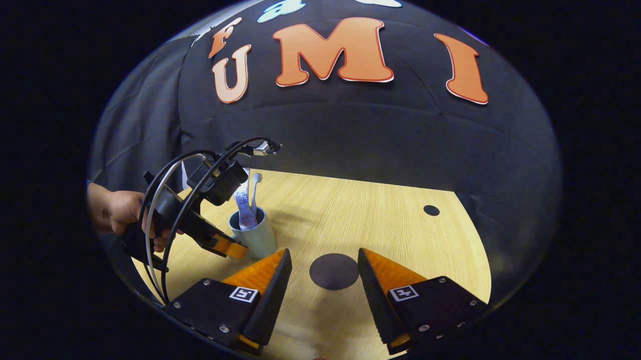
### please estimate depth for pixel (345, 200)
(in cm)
47.6

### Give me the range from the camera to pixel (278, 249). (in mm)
316

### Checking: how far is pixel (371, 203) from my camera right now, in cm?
45.6

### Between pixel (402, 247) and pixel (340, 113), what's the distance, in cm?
46.9

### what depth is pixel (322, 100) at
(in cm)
46.7

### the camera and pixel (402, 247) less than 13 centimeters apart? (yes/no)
No

